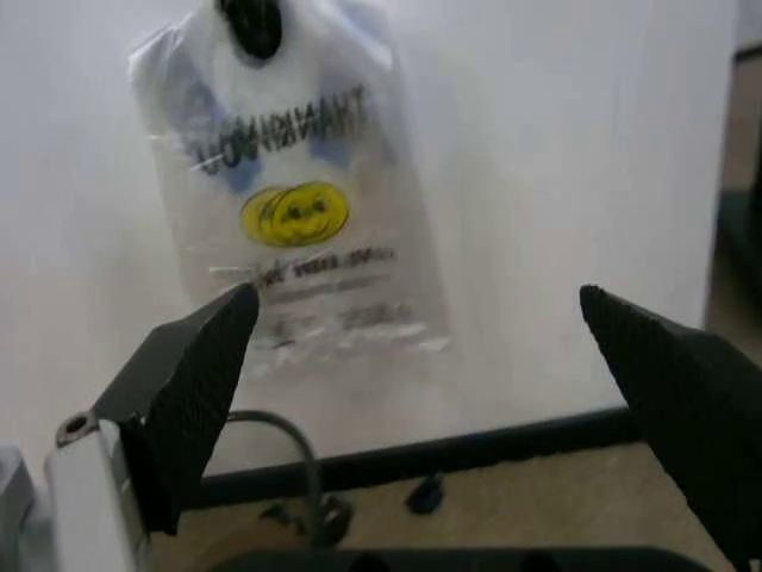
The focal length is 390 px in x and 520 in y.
Give me the longest visible dimension of the yellow smiley. 14.4 centimetres
the depth at the yellow smiley? 51.2 centimetres
